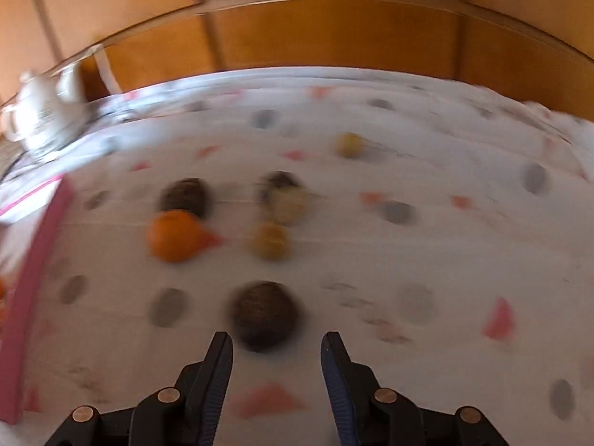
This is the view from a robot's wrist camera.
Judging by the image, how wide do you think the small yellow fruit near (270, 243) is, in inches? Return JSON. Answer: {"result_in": 1}
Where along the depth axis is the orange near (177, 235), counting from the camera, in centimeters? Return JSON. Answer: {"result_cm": 20}
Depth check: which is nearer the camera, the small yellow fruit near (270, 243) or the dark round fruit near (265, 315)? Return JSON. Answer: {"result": "dark round fruit"}
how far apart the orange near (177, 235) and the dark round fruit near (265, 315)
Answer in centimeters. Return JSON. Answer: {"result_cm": 9}
